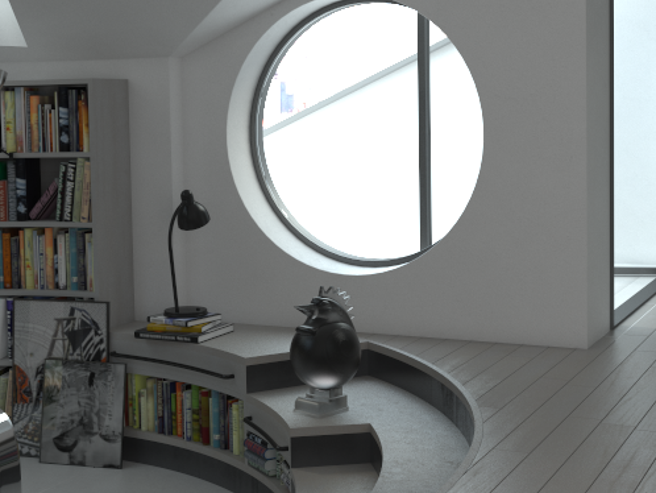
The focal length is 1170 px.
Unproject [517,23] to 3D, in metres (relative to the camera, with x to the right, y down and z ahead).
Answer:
(0.91, -1.08, 5.63)

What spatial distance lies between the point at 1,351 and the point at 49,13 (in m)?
1.89

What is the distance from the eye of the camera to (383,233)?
2642cm

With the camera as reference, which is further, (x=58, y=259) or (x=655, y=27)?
(x=655, y=27)

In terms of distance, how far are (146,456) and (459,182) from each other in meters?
37.3

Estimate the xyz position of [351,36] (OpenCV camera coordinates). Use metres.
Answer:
(0.74, -6.80, 37.51)

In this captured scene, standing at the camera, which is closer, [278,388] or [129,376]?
[278,388]

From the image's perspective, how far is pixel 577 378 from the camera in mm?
5053

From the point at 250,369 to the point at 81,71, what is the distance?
2117mm

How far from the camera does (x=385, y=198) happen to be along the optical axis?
26.4 meters

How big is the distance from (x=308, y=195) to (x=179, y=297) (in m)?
20.3

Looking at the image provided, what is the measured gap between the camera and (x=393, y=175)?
26.3m

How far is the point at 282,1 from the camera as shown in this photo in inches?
242

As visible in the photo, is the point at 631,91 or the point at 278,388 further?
the point at 631,91

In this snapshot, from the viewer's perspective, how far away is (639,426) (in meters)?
4.30

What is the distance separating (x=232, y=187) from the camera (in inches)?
252

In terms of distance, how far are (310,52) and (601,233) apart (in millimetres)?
32310

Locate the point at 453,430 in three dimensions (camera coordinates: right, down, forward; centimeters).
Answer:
(52, 76, 492)

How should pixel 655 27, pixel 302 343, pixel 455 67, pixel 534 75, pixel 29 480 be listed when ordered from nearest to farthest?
pixel 302 343, pixel 534 75, pixel 29 480, pixel 655 27, pixel 455 67

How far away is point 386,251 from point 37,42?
20.2 metres

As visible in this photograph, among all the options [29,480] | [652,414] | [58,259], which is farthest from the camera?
[58,259]

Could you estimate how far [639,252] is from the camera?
2941 centimetres

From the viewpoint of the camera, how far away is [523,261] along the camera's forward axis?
5.75 m
